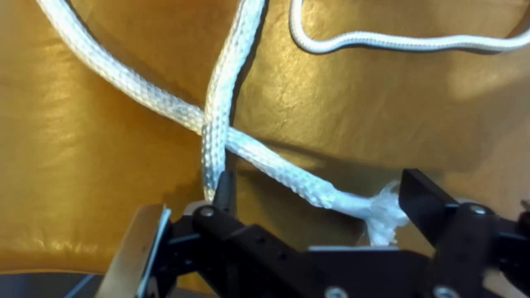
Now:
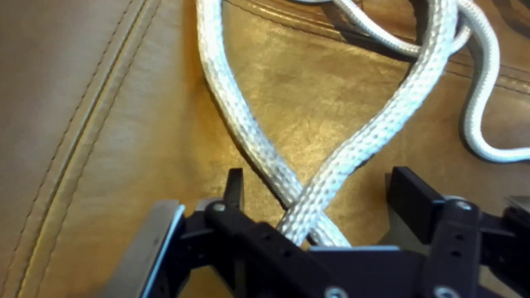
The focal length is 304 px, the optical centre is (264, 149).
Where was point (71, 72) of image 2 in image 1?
out of view
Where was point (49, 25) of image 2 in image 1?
out of view
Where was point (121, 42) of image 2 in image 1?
out of view
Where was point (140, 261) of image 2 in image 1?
on the gripper
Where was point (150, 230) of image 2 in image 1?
on the gripper
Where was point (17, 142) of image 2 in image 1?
out of view
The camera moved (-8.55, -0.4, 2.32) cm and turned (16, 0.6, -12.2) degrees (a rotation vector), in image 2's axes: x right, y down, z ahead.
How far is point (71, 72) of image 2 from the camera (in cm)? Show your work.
In image 1: out of view, so can't triangulate
Depth by eye ≈ 16.8 cm
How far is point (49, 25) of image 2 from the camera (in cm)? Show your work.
In image 1: out of view, so can't triangulate
Depth by eye ≈ 17.3 cm
